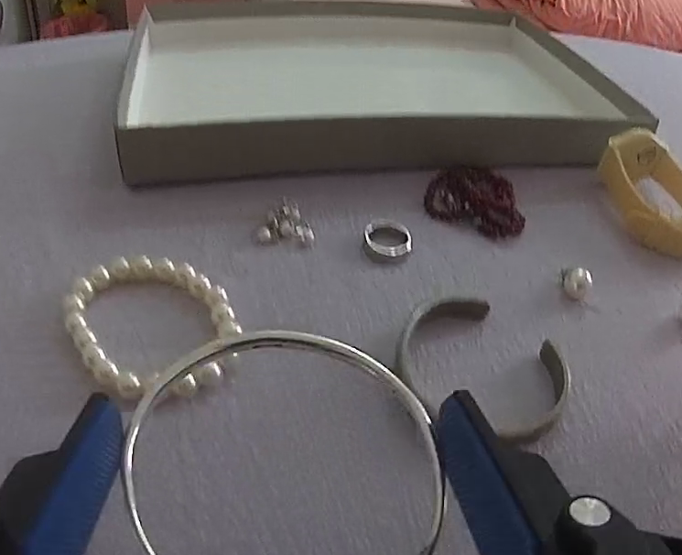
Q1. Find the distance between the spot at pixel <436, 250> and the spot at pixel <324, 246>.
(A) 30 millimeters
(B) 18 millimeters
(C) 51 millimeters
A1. (C) 51 millimeters

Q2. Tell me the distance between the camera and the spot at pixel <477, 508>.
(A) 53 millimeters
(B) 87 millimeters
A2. (B) 87 millimeters

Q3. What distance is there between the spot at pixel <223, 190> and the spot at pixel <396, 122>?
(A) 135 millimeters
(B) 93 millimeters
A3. (B) 93 millimeters

